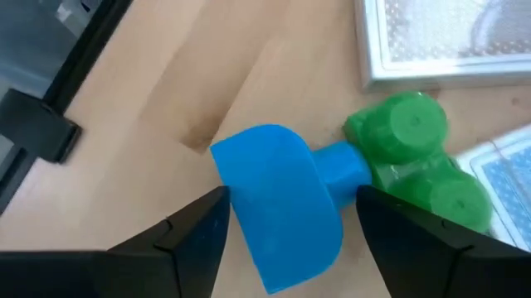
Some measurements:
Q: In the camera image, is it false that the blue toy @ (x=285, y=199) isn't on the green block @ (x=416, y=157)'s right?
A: no
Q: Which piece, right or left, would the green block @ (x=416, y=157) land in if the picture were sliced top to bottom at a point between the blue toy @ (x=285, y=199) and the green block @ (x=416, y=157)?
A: right
